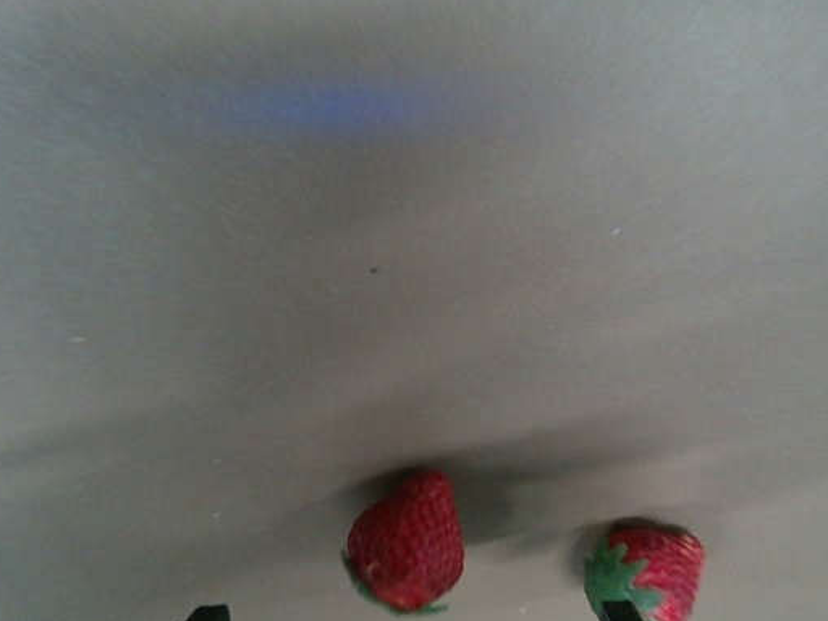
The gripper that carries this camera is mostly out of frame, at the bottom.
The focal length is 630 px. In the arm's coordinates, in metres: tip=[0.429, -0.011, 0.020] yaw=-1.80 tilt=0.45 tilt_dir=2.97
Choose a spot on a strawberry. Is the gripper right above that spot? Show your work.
Strawberry: pixel (406, 550)
Spot straight below the gripper: (417, 593)
Gap right in the picture ≈ -0.002 m
Gap up in the picture ≈ 0.011 m
Picture right, in the arm's axes = (cos(yaw), sin(yaw)) = (cos(-1.80), sin(-1.80)) = (-0.227, -0.974)
Picture up, in the arm's axes = (-sin(yaw), cos(yaw)) = (0.974, -0.227)
Move = gap right · picture right + gap up · picture up = -0.002 · (-0.227, -0.974) + 0.011 · (0.974, -0.227) = (0.011, -0.001) m
New position = tip + move = (0.429, -0.011) + (0.011, -0.001) = (0.440, -0.012) m
Distance to move = √(0.011² + (-0.001)²) = 0.011 m
Lined up (within 0.02 m)? 0.011 < 0.02, so yes
